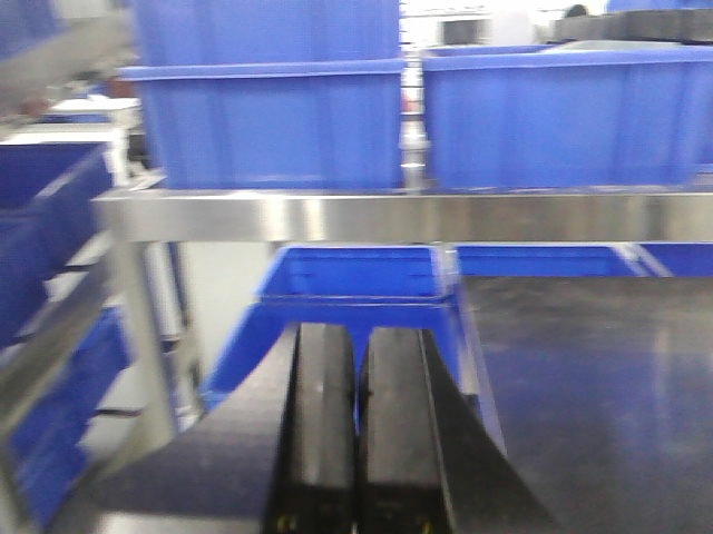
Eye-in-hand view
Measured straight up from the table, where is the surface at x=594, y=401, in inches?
approx. 0.0 inches
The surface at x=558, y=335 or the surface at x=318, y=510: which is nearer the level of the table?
the surface at x=558, y=335
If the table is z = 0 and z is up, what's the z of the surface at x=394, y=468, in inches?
approx. 9.2 inches
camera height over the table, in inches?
approx. 11.4 inches
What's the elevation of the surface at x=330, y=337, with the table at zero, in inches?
approx. 9.2 inches
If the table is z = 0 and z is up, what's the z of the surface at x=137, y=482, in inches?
approx. 9.6 inches
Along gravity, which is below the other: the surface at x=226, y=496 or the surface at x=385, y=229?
the surface at x=385, y=229
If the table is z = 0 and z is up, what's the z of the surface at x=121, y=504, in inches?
approx. 9.6 inches
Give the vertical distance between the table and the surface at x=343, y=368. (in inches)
approx. 9.1 inches
